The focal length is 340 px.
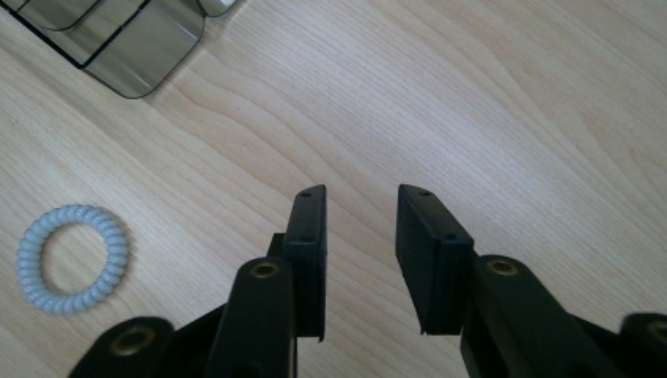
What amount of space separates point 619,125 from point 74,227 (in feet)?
0.983

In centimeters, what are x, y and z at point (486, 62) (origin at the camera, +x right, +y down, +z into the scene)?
(8.8, -7.2, 19.4)

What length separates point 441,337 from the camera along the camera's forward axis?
0.172 metres

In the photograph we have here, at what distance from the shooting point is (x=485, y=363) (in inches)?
2.55

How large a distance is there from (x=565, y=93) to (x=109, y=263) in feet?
0.850

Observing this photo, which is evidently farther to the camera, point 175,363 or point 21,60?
point 21,60

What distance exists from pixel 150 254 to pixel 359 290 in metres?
0.108

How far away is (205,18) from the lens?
18.1 centimetres

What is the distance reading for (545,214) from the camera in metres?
0.182

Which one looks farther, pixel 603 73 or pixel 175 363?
pixel 603 73

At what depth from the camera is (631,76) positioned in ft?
0.641

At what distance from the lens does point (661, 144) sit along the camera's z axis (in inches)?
7.48

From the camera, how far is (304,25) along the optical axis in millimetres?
194

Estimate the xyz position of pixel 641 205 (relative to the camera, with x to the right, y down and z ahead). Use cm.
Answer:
(16.8, 0.9, 18.5)

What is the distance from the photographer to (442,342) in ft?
0.563

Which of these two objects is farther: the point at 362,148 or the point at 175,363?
the point at 362,148

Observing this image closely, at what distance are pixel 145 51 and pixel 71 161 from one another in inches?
2.90
